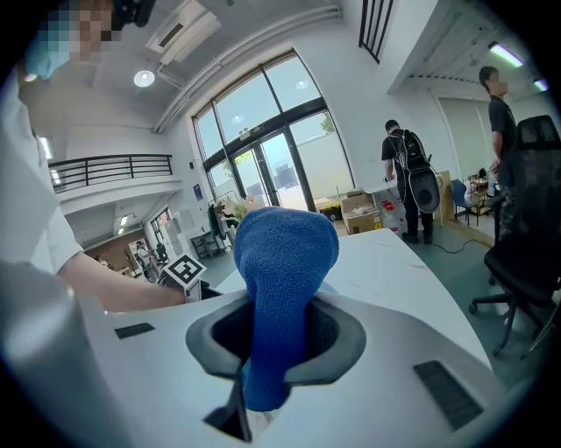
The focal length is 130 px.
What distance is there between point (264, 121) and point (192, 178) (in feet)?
8.342

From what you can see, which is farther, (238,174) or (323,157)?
(238,174)

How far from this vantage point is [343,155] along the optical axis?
7.521 ft

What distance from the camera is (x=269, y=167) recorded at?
2.919 meters

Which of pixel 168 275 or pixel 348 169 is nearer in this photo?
pixel 168 275

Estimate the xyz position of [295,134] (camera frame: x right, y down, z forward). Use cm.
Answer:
(37.5, -187.0, 253.5)

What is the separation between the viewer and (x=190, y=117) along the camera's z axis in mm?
3079

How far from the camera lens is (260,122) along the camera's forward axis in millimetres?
2647

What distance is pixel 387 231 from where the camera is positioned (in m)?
0.458

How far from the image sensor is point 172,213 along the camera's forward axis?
4242mm

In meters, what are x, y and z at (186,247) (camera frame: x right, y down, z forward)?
(-2.835, 0.805, 3.567)

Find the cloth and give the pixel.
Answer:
[282,263]

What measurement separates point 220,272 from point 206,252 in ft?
5.397

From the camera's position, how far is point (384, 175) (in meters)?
1.851

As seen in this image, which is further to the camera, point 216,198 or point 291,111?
point 216,198

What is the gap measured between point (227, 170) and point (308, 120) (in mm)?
2307

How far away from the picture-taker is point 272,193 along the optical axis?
3.022 m

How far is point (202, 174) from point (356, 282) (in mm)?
4139
